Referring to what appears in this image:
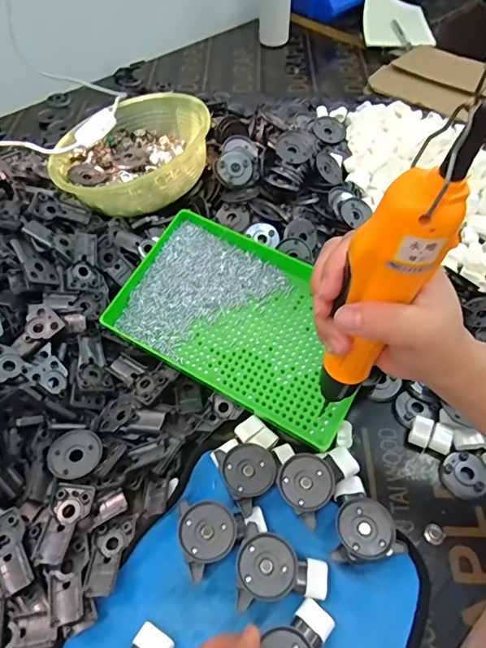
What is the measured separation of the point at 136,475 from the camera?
0.382m

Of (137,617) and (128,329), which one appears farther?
(128,329)

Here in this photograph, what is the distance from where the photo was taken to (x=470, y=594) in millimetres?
344

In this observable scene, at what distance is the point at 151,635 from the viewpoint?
31.8 centimetres

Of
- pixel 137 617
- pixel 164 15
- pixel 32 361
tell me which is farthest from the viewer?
pixel 164 15

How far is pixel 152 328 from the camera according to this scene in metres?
0.460

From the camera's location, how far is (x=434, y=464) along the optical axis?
401mm

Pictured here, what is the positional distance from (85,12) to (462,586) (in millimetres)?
1789

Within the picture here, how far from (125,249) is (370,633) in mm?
410

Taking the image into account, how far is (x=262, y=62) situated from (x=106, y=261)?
609 millimetres

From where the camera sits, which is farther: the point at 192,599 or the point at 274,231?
the point at 274,231

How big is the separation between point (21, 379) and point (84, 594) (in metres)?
0.180

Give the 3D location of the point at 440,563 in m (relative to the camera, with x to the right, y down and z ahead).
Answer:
(0.151, 0.184, 0.355)

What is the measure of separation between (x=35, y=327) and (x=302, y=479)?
10.98 inches

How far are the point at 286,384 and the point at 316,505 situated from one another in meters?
0.110

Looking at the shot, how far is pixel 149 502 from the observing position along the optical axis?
367 millimetres

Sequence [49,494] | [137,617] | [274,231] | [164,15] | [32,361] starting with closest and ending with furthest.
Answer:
[137,617], [49,494], [32,361], [274,231], [164,15]

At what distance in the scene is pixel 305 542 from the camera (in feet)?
1.173

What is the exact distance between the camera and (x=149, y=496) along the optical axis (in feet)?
1.214

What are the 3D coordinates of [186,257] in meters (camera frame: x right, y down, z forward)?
(-0.058, -0.068, 0.475)

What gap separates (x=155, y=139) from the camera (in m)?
0.605

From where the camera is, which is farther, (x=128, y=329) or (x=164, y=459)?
(x=128, y=329)

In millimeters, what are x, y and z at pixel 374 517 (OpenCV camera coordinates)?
(100, 148, 354)
